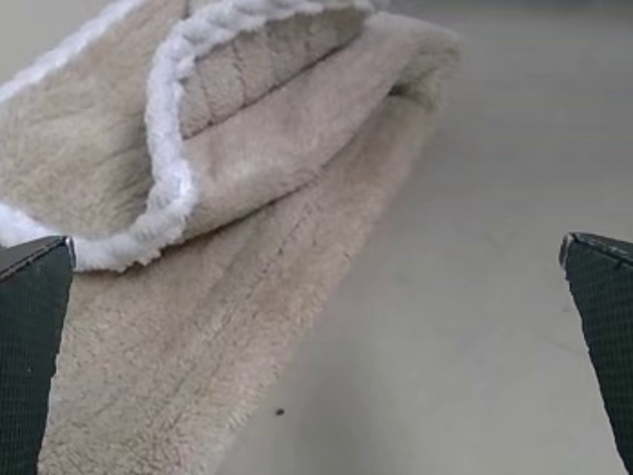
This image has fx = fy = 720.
Input: Could you estimate how far the spot at (405, 334) is from the camera in centimeters?
Output: 17.5
Input: Is the gap between the camera and the spot at (374, 368) smaller than 10 cm?
Output: nope
Input: closer to camera: the spot at (31, 247) or the spot at (256, 158)?
Output: spot at (31, 247)
